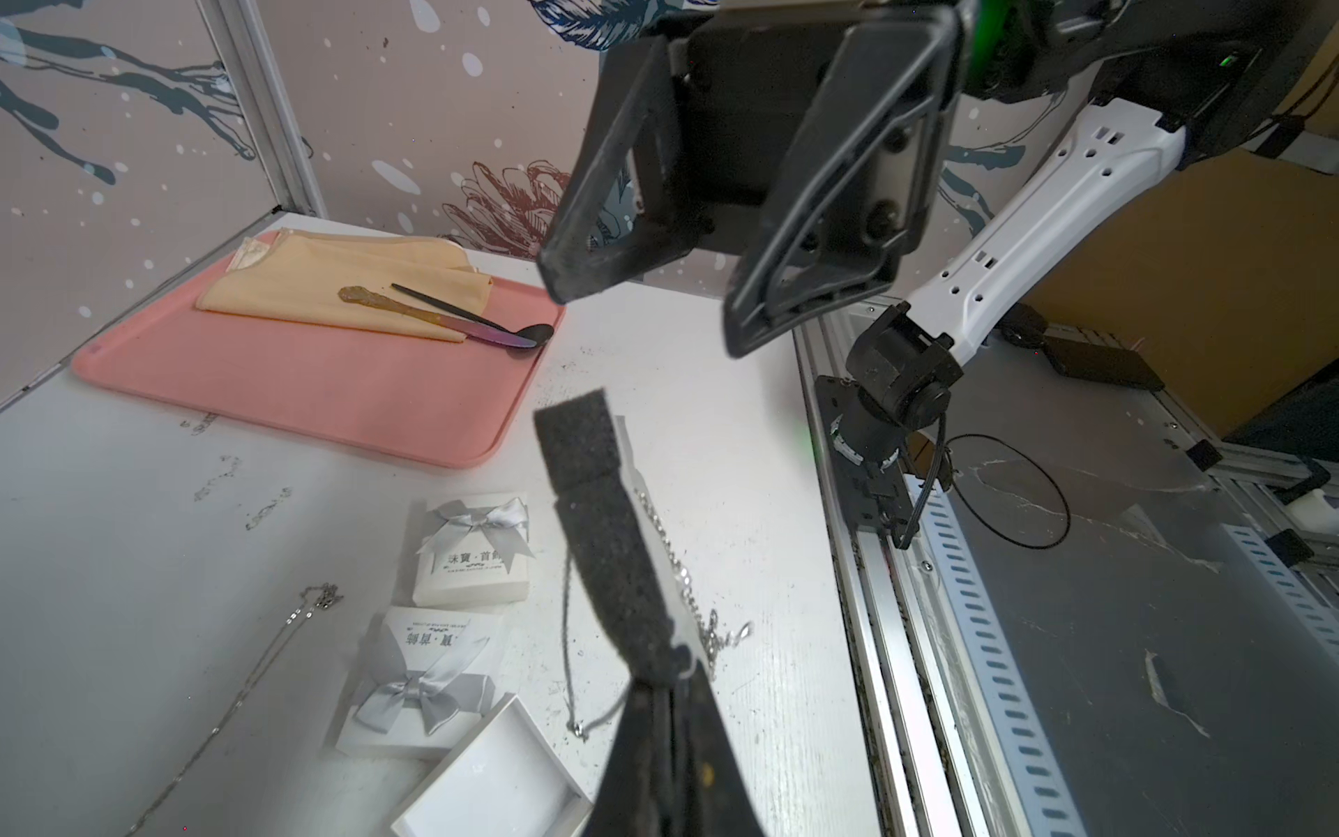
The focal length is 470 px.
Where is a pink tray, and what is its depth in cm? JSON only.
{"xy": [420, 399], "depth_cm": 45.9}
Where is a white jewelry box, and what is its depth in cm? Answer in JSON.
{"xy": [499, 789], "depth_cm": 27.5}
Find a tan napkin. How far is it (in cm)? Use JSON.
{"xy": [290, 286], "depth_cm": 52.1}
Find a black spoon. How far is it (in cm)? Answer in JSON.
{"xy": [537, 333], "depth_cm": 53.9}
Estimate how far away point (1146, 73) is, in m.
0.329
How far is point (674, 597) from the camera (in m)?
0.082
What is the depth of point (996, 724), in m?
0.349
